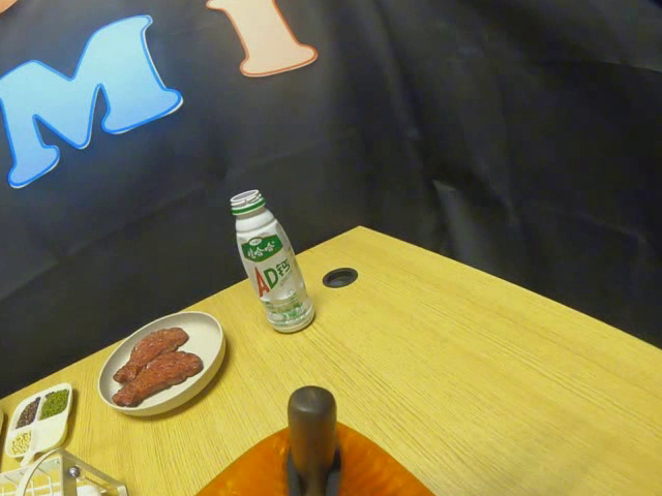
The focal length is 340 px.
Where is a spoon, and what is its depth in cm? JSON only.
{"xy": [312, 426], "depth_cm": 9.4}
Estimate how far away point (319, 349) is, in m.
0.378
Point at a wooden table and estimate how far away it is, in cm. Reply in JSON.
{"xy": [524, 395], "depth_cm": 22.8}
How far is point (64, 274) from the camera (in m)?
0.491
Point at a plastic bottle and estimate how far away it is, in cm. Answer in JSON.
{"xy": [273, 266], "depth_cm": 36.2}
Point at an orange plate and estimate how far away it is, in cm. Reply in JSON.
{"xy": [369, 483], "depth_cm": 9.3}
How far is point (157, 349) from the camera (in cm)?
44.2
